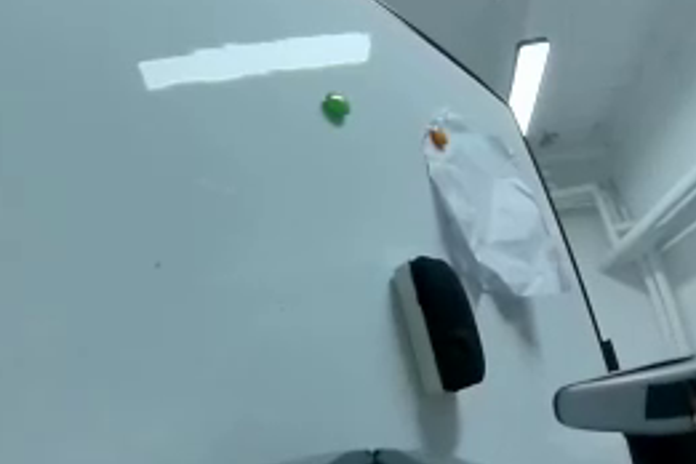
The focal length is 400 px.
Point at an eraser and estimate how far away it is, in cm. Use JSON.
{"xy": [444, 326], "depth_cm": 30.3}
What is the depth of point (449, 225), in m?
0.43
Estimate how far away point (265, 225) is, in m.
0.27
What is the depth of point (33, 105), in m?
0.18
